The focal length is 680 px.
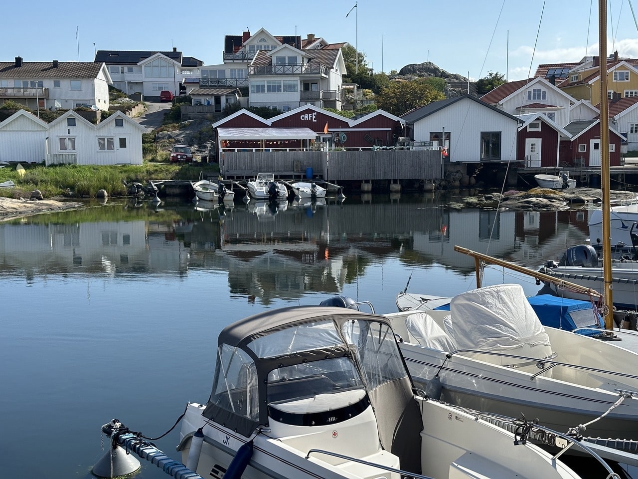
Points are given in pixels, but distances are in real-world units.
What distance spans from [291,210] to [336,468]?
123ft

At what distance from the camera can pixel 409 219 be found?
125 feet

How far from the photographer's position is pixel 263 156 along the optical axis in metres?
52.3

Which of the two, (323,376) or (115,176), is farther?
(115,176)

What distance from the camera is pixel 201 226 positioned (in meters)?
35.9

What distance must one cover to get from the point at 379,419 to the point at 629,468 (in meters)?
3.27

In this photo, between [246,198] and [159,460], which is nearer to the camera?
[159,460]

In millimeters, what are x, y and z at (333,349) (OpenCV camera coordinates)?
(154, 1195, 7355)

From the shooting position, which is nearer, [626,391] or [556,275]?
[626,391]

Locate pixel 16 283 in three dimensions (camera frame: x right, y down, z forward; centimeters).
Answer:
(-972, 142, 2175)

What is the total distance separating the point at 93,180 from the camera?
1973 inches

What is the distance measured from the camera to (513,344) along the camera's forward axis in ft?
32.7

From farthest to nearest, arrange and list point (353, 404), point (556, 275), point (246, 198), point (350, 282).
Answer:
point (246, 198), point (350, 282), point (556, 275), point (353, 404)

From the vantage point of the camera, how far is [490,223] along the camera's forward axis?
3634 centimetres

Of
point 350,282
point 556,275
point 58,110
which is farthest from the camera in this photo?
point 58,110

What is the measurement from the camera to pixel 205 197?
48.8m

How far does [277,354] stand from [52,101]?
241 ft

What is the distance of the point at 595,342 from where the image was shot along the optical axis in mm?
10125

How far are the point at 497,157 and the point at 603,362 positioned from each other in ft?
154

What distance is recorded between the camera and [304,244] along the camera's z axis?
29.7 metres

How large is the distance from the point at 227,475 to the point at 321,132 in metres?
51.0

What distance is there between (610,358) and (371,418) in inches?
177

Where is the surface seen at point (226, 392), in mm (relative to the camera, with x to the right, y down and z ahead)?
(-1047, 1726, 7621)
